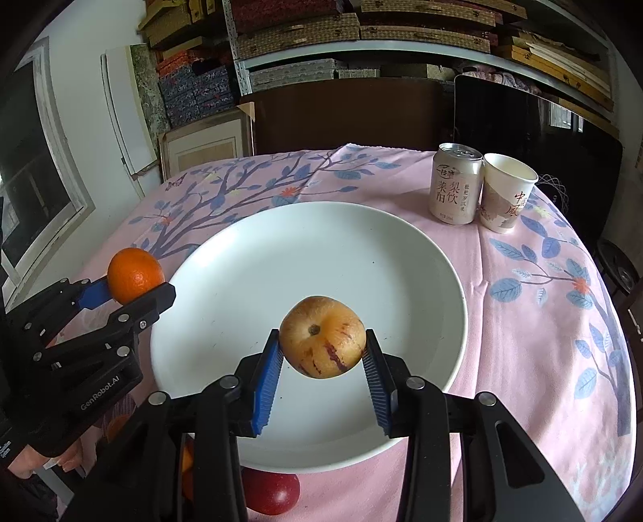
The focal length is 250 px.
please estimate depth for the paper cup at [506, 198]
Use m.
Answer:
0.210 metres
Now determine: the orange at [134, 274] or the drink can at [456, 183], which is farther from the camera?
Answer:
The drink can
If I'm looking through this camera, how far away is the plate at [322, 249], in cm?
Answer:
25.3 centimetres
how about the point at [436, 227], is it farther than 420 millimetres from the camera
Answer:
Nope
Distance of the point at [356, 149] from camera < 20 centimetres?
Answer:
Nope
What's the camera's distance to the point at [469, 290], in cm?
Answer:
20.1 centimetres
